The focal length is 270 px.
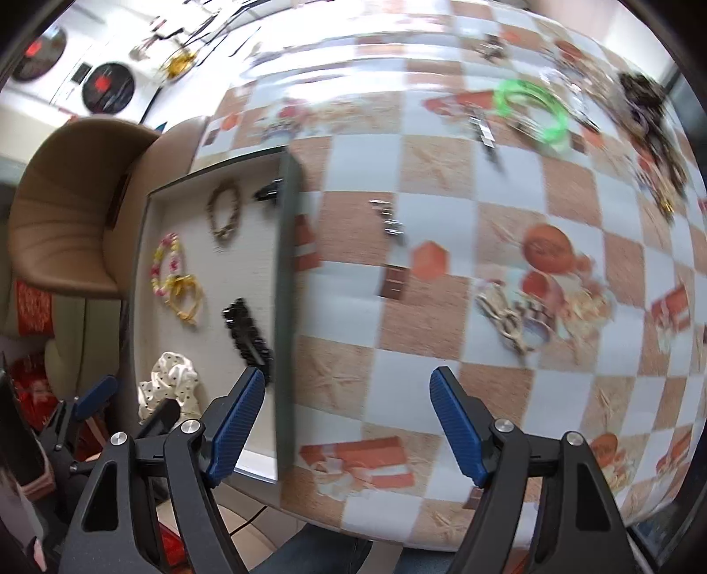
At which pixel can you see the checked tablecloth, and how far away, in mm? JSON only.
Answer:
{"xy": [420, 367], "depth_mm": 199}

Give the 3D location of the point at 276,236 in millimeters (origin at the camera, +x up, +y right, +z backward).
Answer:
(49, -53, -199)

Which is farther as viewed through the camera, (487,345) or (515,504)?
(487,345)

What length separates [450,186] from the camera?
7.87 inches

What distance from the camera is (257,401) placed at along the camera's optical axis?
0.105 m

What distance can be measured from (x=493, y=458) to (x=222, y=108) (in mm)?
444

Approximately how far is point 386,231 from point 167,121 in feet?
6.354

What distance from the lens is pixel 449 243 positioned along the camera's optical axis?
0.199 metres

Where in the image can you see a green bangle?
(537, 113)

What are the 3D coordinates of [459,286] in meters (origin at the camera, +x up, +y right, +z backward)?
(0.012, 0.086, -0.195)

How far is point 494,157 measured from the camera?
0.189 metres

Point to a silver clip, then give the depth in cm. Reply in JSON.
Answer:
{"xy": [391, 221], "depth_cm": 21.2}

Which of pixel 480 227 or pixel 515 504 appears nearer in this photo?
pixel 515 504

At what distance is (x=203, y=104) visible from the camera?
1104 millimetres

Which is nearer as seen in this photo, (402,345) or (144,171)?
(402,345)

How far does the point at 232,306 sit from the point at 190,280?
2.60 inches

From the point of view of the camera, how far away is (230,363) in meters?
0.241

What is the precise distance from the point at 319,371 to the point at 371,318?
0.063 metres

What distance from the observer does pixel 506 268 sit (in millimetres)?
185

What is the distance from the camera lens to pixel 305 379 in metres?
0.225
